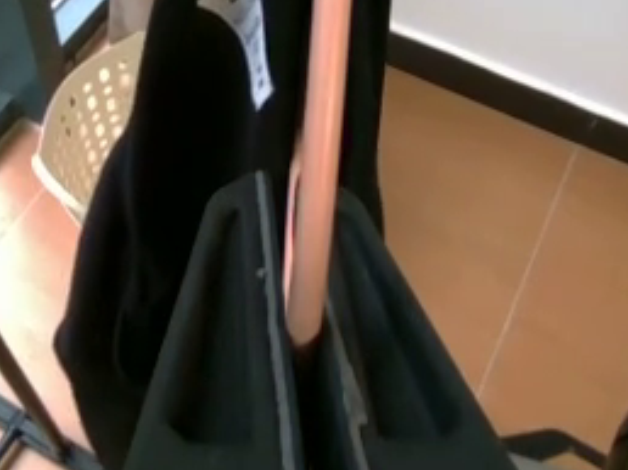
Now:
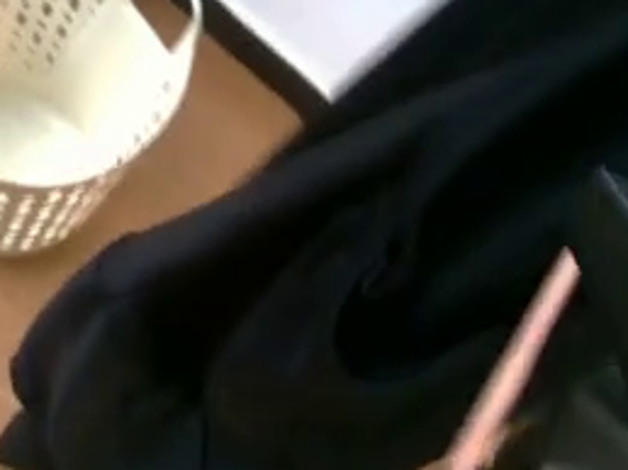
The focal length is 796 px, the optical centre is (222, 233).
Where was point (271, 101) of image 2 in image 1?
[430, 94]
